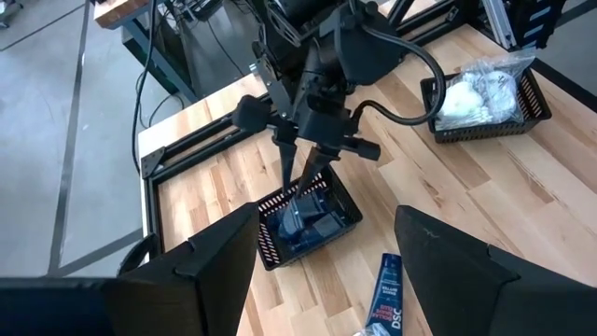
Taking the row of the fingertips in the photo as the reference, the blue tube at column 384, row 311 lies below it.
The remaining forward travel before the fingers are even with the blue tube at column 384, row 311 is 20.9 cm.
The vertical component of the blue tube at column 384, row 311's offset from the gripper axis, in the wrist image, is 25.0 cm down.
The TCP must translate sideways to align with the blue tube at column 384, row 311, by 9.9 cm right.
